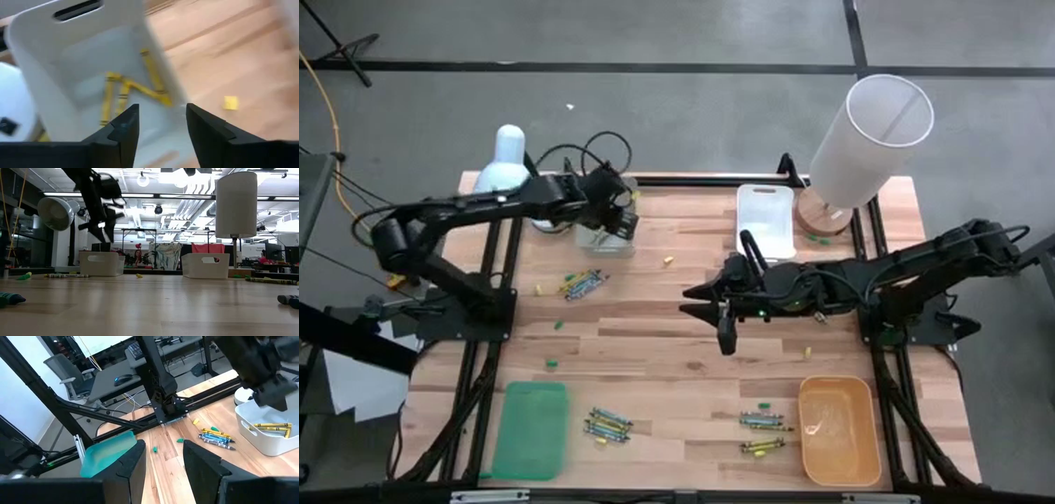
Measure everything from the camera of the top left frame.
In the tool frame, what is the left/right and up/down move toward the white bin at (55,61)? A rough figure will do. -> left 5 inches, up 1 inch
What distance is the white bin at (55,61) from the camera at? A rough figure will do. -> 8 inches
